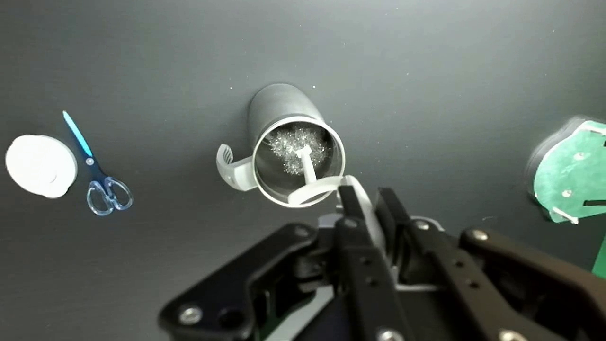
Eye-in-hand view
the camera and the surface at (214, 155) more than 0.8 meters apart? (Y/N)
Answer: N.
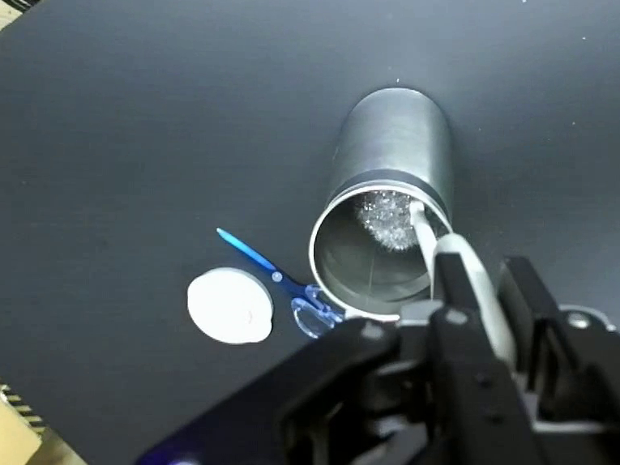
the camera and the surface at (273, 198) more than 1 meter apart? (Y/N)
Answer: N.
